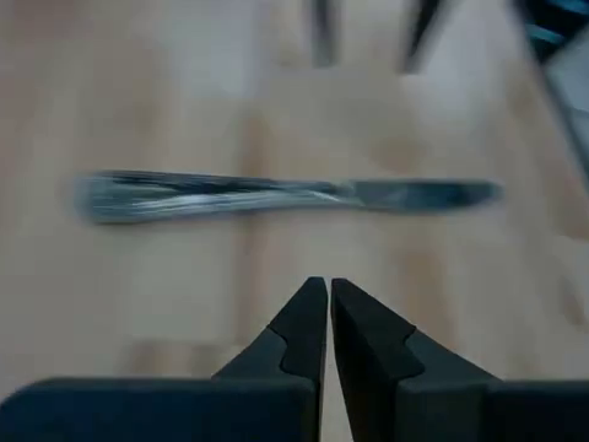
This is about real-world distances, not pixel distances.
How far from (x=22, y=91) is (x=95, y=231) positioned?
67 mm

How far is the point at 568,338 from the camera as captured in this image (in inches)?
7.81

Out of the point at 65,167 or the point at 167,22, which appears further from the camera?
the point at 167,22

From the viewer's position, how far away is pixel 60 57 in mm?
168

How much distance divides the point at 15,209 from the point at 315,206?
11.4cm

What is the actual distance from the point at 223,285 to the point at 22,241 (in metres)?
0.067

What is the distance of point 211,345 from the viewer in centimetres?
13.4

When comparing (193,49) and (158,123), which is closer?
(158,123)

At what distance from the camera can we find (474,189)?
22.6cm

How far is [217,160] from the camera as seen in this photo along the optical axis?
17.2 cm

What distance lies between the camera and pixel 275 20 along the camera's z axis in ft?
0.777

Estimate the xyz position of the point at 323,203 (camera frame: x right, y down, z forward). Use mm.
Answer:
(13, -8, 182)

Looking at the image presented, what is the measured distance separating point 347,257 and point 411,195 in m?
0.056

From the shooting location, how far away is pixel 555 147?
0.284 m

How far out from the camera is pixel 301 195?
0.588 feet

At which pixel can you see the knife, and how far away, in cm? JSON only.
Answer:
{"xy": [290, 195], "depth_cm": 17.7}

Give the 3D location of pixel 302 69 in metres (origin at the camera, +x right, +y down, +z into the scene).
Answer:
(0.004, -0.085, 0.224)

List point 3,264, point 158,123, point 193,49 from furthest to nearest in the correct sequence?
point 193,49, point 158,123, point 3,264
